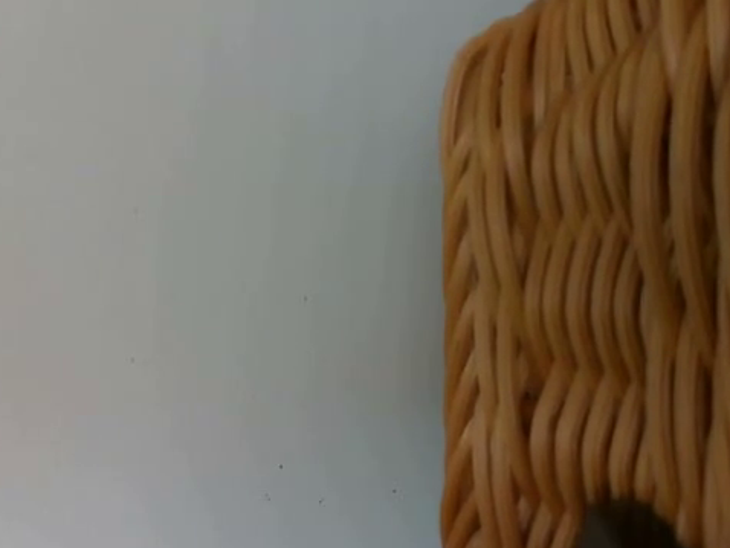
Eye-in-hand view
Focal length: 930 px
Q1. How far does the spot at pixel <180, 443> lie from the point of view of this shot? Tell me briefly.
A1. 9.5 inches.

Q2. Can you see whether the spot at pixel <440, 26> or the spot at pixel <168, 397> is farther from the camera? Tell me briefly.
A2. the spot at pixel <440, 26>

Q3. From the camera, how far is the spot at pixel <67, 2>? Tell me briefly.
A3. Maybe 8.3 inches.

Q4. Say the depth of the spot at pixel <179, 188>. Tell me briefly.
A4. Close to 9.2 inches.

